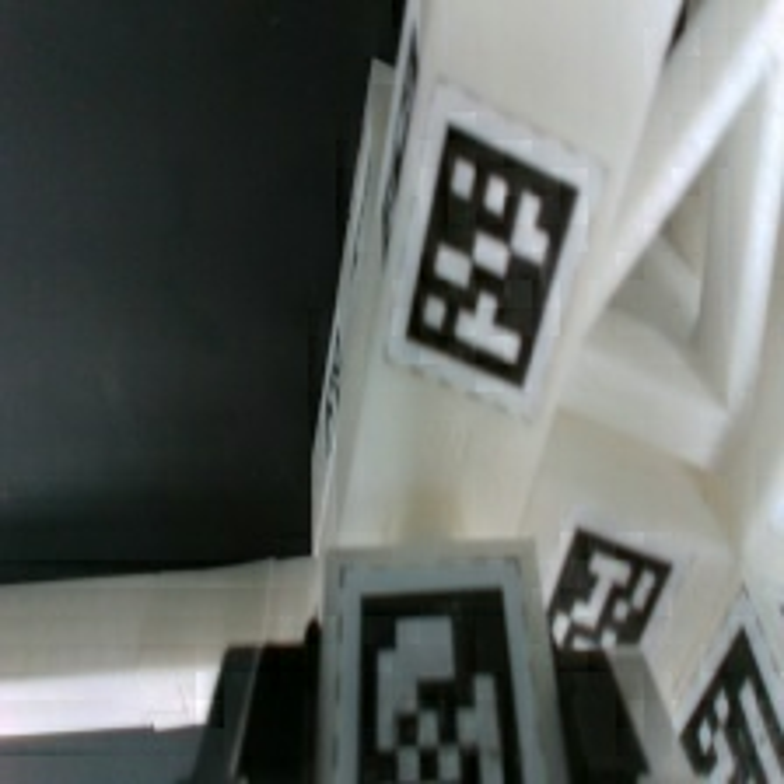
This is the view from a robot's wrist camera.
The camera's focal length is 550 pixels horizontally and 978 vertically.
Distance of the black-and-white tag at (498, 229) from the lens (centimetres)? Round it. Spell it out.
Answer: eight centimetres
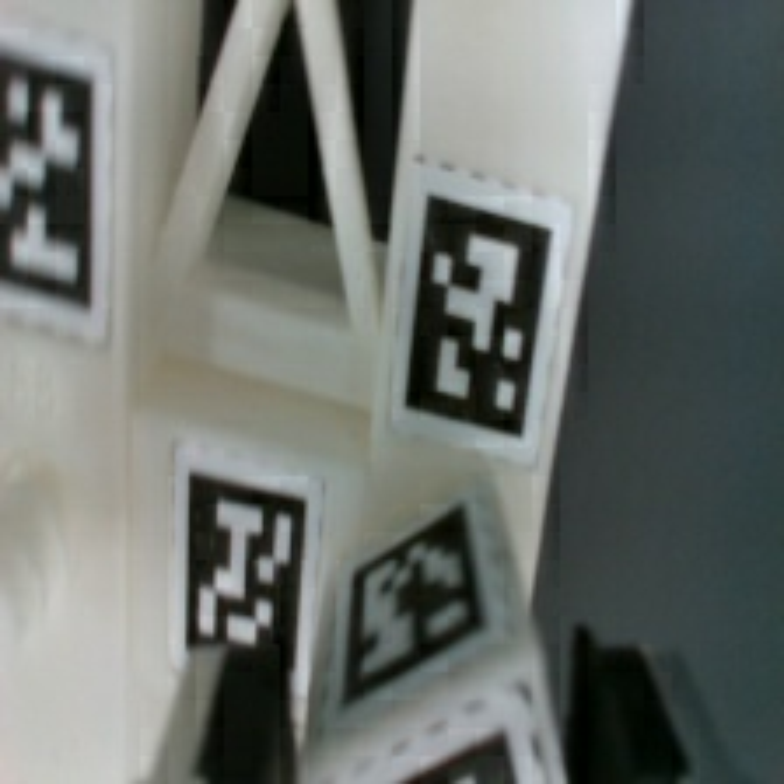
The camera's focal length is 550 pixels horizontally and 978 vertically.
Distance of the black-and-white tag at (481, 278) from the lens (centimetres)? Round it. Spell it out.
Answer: nine centimetres
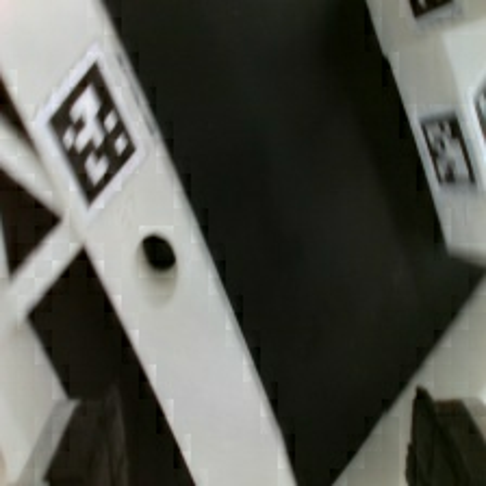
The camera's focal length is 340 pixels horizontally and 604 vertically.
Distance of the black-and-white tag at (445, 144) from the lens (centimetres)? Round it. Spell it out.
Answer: fifteen centimetres
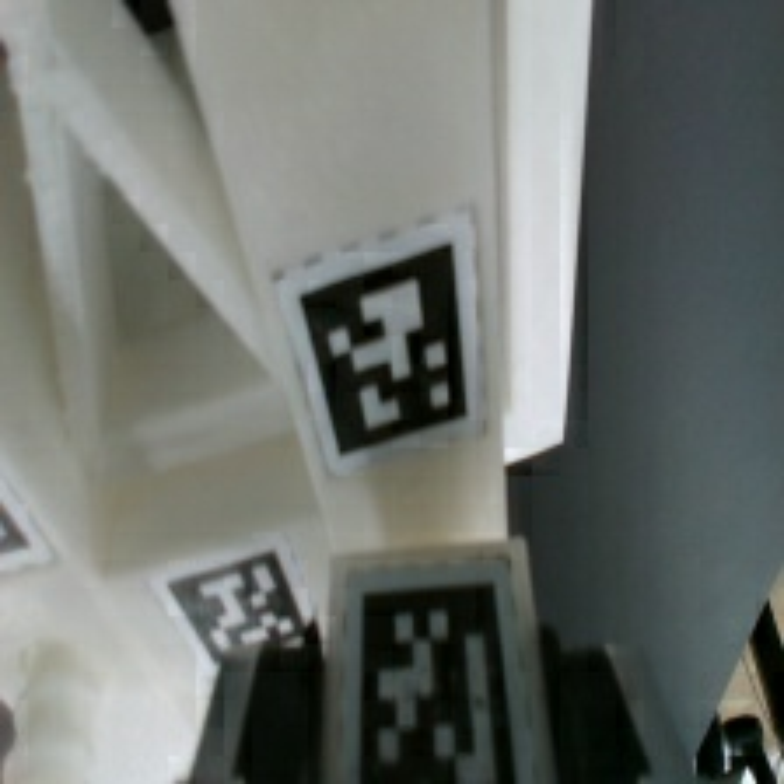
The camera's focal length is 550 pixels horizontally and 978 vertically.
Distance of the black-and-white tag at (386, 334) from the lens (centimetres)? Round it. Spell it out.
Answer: seven centimetres
